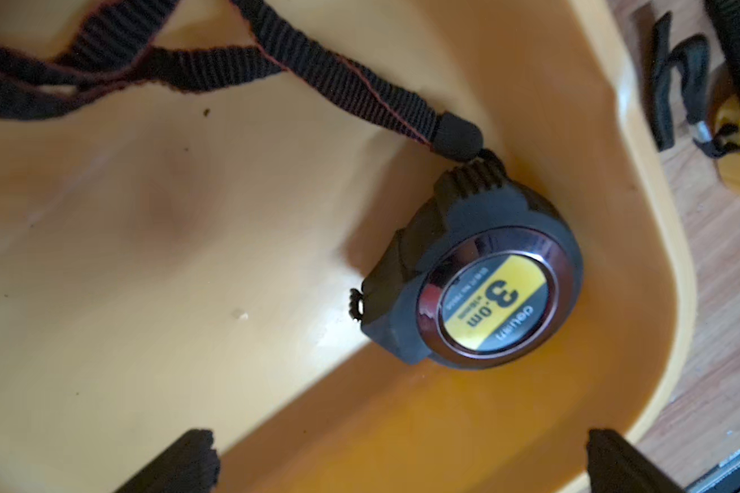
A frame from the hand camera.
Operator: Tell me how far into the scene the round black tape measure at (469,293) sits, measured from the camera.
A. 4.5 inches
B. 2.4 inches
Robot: A.
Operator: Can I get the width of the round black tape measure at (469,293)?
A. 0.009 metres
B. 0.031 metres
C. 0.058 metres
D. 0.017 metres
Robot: C.
